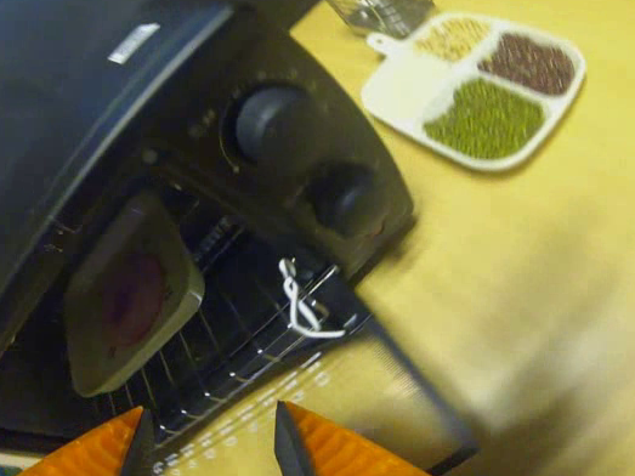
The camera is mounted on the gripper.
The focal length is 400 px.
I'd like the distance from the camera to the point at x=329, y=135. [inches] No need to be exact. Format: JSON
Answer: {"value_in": 7}
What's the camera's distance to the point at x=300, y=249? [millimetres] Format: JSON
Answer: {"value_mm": 205}
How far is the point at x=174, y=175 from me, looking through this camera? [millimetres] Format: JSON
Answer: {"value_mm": 134}
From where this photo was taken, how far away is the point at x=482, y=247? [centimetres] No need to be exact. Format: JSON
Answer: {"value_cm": 23}
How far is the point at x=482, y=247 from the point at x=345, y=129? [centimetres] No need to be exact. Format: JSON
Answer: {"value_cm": 13}
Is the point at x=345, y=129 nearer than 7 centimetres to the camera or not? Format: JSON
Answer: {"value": false}
